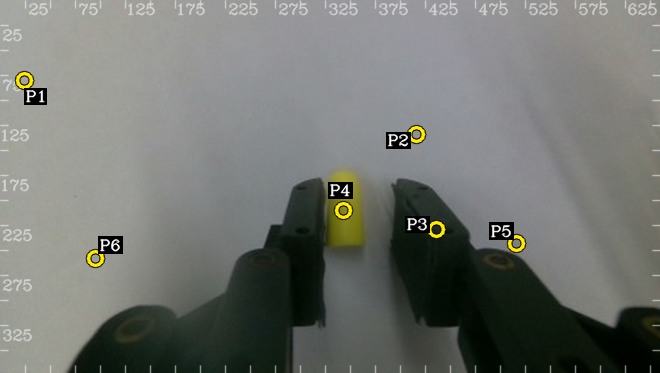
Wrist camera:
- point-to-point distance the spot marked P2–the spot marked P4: 41 mm
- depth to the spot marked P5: 108 mm
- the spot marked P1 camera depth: 135 mm
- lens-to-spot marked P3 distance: 72 mm
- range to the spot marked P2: 117 mm
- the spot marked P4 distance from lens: 97 mm
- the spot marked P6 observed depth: 121 mm
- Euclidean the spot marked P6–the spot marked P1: 80 mm
